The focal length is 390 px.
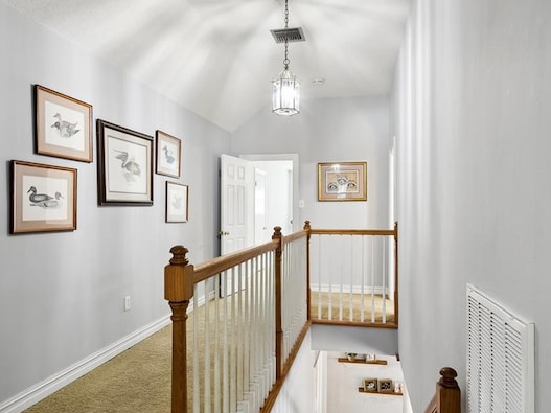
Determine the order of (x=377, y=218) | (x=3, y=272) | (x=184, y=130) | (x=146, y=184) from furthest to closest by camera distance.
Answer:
(x=377, y=218) → (x=184, y=130) → (x=146, y=184) → (x=3, y=272)

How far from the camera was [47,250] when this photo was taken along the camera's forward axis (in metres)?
2.51

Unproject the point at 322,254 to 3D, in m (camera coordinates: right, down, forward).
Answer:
(0.66, 0.67, 5.43)

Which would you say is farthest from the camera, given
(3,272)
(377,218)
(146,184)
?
(377,218)

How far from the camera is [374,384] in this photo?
21.7 ft

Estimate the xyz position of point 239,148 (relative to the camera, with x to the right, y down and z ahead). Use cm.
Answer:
(-51, -83, 568)

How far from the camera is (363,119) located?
525cm

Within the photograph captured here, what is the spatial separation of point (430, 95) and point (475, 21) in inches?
33.4

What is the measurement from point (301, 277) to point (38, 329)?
2.28 metres

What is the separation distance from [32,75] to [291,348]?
2727 mm

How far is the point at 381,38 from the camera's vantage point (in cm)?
364

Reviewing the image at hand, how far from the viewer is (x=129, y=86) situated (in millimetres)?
3390

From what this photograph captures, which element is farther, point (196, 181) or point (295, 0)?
point (196, 181)

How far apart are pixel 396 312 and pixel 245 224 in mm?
2416

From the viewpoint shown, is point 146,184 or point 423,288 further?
point 146,184

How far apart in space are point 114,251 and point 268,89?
113 inches

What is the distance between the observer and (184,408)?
1.33 meters

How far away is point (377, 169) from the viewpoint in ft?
17.0

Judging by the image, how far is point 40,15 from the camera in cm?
241

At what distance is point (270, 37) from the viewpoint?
146 inches

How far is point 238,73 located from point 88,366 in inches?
126

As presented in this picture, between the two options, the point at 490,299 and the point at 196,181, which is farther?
the point at 196,181

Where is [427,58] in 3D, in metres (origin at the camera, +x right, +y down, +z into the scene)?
(0.91, -0.89, 2.31)
